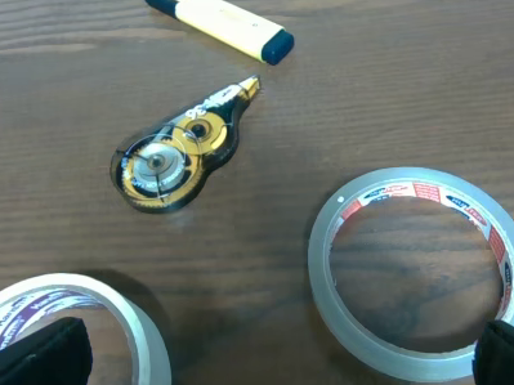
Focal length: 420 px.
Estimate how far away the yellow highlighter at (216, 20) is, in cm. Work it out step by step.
True size ≈ 2.4 cm
Edges: (209, 34), (226, 2)
Size in the image = sqrt((226 - 209)^2 + (34 - 2)^2) = 36 px
Distance = focal length * true size / size in the image = 420 * 2.4 / 36 = 28.0 cm
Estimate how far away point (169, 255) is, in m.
0.201
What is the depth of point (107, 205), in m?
0.217
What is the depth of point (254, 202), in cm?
21.1
